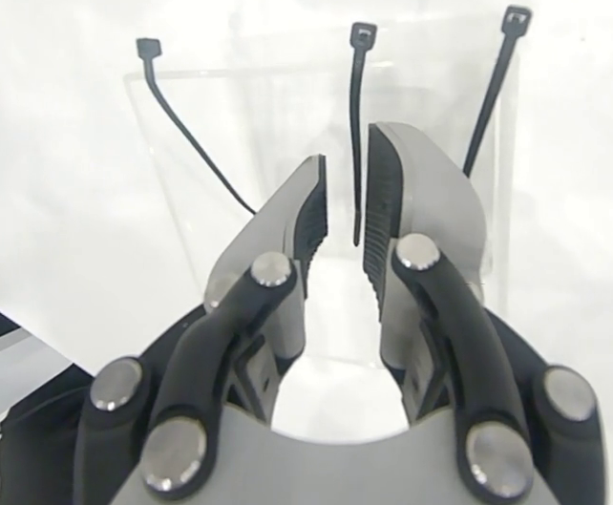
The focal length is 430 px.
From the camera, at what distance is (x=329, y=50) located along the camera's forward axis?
12.2 centimetres

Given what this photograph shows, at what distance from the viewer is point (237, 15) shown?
126mm

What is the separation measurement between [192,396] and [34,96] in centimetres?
17.0

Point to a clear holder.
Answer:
(265, 103)

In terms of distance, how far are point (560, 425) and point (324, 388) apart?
0.164 metres

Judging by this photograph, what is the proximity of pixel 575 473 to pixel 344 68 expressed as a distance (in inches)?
4.29

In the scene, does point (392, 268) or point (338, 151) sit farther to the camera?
point (338, 151)

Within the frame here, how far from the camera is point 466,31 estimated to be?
10.5cm

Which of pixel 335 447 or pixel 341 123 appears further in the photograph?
pixel 341 123

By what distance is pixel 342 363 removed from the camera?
0.692ft

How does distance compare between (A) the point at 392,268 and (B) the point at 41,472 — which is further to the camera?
(B) the point at 41,472

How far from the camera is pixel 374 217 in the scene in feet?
0.340

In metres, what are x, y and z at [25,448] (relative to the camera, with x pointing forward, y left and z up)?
(0.945, 0.516, -0.340)

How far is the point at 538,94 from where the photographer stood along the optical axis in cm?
10.9

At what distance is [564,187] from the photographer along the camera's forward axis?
123mm

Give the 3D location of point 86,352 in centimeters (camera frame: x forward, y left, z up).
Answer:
(29.7, 13.5, -5.6)

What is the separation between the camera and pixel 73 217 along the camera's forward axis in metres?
0.220
